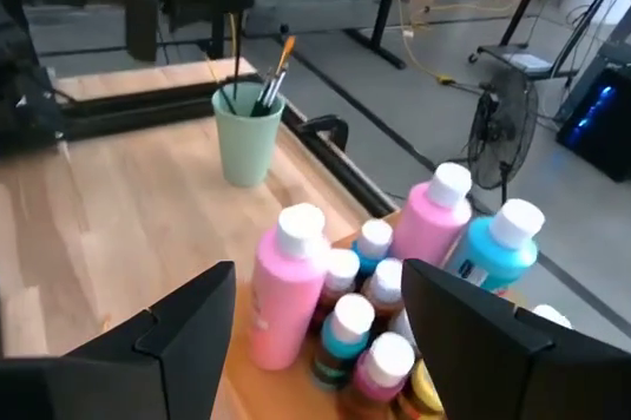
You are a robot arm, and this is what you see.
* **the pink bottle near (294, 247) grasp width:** 46 mm.
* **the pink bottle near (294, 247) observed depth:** 228 mm.
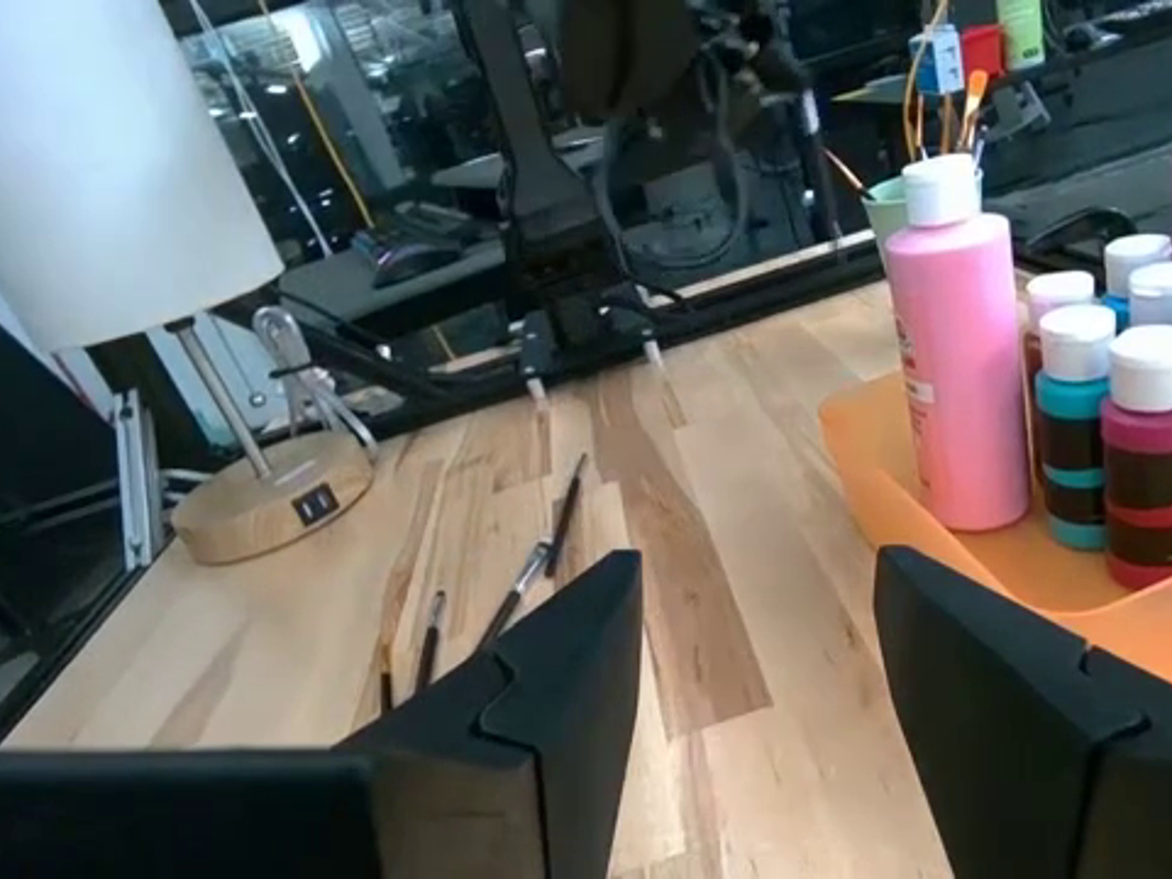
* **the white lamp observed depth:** 447 mm.
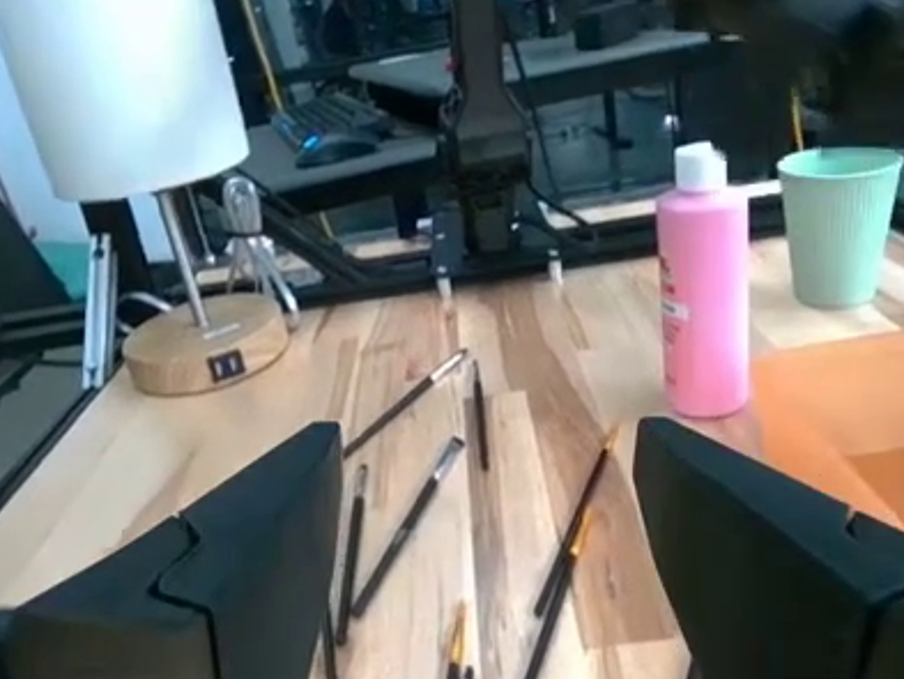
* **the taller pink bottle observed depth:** 407 mm.
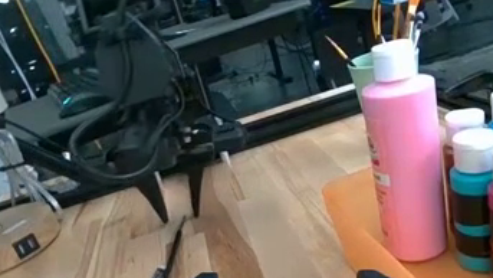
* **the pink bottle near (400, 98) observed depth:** 305 mm.
